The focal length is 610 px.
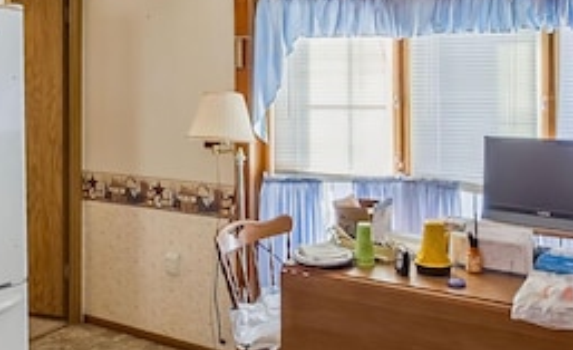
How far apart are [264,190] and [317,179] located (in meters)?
0.28

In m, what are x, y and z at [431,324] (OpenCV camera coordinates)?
(0.45, 0.45, 1.97)

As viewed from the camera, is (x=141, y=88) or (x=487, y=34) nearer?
(x=487, y=34)

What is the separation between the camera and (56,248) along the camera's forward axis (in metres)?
3.92

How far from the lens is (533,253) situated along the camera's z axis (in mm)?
2218

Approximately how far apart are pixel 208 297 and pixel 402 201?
1.15 meters

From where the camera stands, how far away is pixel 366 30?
2.92 metres

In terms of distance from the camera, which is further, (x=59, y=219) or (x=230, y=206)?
(x=59, y=219)

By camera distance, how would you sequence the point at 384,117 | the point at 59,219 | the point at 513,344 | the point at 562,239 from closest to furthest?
the point at 513,344
the point at 562,239
the point at 384,117
the point at 59,219

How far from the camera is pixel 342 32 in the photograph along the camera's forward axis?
2.96 meters

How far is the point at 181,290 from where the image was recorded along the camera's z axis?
3.47 meters

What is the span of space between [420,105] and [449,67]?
0.24 meters

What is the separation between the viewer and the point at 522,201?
96.7 inches

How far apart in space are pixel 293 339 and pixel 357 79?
140 cm

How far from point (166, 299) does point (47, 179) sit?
3.55ft

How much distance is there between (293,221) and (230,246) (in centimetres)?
53

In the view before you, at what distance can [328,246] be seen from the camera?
241 cm

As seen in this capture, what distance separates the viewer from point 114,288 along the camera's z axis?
12.3 feet

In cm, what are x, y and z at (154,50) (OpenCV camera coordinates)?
(-73, -71, 338)

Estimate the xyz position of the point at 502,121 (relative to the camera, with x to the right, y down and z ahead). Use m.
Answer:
(1.00, -0.26, 2.78)

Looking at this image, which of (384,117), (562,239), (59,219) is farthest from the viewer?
(59,219)

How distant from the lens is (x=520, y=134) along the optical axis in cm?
275

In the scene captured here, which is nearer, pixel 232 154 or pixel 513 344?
pixel 513 344
